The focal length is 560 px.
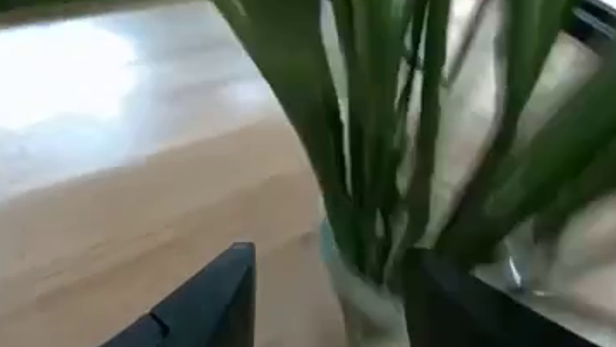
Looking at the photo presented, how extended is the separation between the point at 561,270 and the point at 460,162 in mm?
97

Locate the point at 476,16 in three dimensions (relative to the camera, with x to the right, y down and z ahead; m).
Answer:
(0.172, -0.161, 0.576)

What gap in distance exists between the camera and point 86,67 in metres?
0.376

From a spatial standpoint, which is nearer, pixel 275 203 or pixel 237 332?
pixel 237 332

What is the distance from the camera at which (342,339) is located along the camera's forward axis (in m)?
0.270

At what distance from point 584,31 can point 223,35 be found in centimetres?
37.8

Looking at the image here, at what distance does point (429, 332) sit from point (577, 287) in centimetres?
28.1

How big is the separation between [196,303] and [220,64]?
0.354 meters

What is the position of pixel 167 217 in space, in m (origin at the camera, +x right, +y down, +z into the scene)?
(-0.076, 0.024, 0.299)

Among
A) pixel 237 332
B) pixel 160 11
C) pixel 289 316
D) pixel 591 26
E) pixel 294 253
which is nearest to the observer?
pixel 237 332

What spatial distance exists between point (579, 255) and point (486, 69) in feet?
0.678

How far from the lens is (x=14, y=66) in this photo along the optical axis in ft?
1.179

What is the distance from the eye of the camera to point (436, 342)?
0.088 metres

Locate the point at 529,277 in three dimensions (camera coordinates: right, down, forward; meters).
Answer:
(0.129, 0.061, 0.329)

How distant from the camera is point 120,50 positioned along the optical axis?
398 mm

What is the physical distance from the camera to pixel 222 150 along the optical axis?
1.137ft

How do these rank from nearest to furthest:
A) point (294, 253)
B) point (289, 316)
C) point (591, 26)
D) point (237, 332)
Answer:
point (237, 332)
point (289, 316)
point (294, 253)
point (591, 26)

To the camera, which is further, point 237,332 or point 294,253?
point 294,253

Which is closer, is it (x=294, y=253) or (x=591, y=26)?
(x=294, y=253)

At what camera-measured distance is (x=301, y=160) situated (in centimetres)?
35.7

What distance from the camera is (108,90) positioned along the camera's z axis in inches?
14.34

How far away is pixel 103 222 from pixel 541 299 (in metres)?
0.245

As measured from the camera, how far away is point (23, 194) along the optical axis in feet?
0.939
